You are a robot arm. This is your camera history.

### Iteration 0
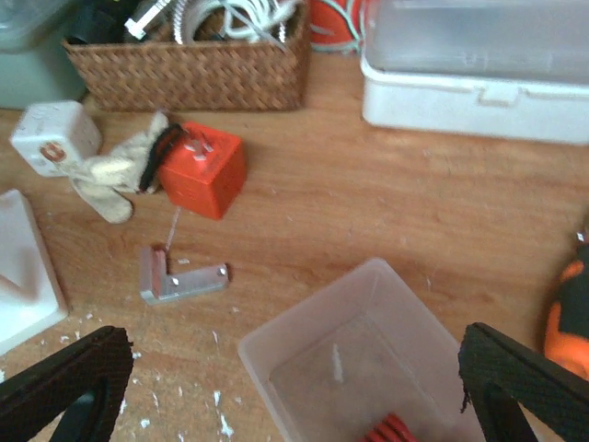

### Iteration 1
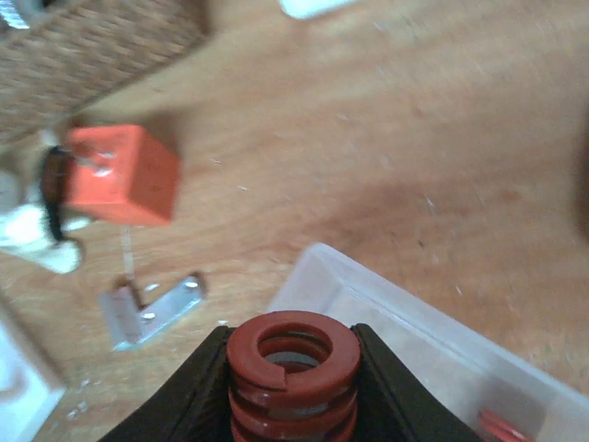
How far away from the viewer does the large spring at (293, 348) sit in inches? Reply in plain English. I'd say 3.5 inches.
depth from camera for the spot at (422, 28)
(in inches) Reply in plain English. About 10.8 inches from the camera.
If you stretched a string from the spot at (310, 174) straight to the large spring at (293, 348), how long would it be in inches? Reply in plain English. My estimate is 7.5 inches.
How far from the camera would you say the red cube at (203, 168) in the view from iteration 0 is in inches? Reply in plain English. I'd estimate 12.0 inches.
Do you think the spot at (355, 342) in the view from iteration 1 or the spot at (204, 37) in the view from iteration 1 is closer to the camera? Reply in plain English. The spot at (355, 342) in the view from iteration 1, by the look of it.
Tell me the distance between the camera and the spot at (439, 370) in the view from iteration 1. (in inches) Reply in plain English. It's about 8.0 inches away.
